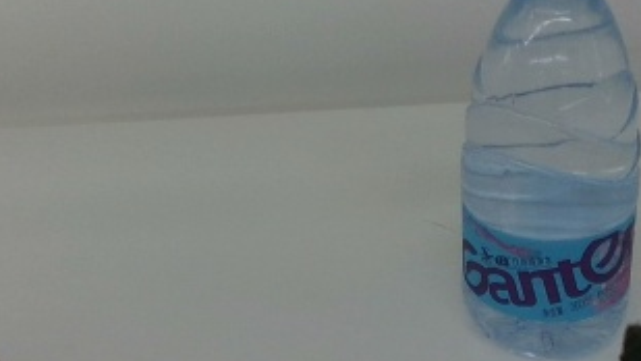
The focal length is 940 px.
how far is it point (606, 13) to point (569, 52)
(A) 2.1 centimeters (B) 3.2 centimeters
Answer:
A
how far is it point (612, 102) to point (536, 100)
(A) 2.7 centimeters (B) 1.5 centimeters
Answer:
A
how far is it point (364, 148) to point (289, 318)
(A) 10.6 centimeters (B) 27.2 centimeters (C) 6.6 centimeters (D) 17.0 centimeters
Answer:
D
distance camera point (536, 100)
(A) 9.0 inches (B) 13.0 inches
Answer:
B
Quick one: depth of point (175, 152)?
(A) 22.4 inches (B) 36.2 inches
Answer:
A
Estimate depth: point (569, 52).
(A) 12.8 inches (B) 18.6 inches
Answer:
A
